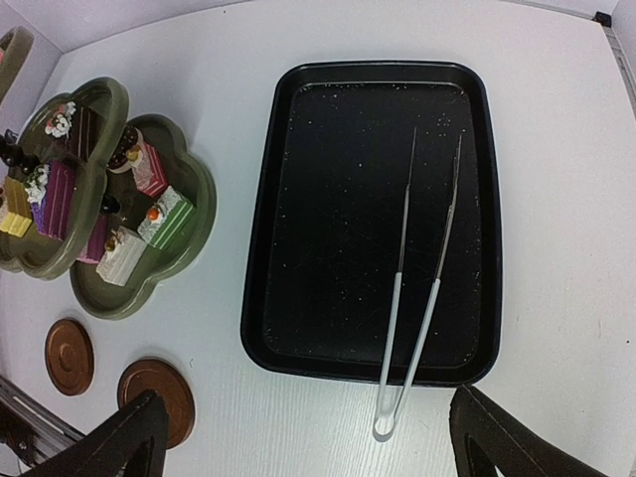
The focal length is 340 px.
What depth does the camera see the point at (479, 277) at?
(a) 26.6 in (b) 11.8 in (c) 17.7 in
(b)
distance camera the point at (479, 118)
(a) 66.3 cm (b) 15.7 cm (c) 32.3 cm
(c)
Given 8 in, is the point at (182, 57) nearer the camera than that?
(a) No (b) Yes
(a)
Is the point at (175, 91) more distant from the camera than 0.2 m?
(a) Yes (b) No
(a)
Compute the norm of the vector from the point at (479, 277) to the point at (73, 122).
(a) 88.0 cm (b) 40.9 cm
(b)
